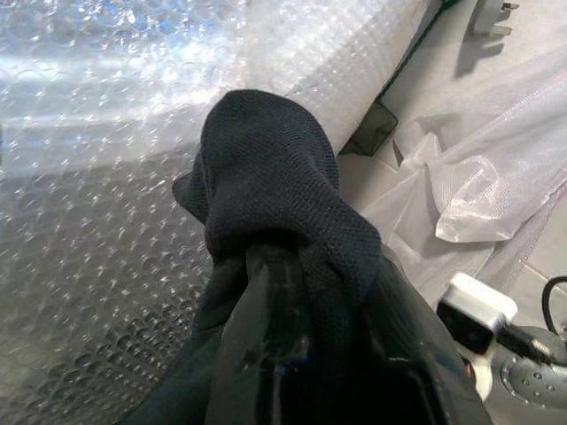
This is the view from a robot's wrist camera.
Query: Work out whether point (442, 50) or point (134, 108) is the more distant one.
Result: point (442, 50)
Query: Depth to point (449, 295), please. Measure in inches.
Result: 10
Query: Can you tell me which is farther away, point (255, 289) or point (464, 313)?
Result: point (464, 313)
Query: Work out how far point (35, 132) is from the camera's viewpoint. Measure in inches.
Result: 5
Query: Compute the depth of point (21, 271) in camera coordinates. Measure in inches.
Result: 6
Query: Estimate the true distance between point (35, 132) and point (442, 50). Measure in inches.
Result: 18
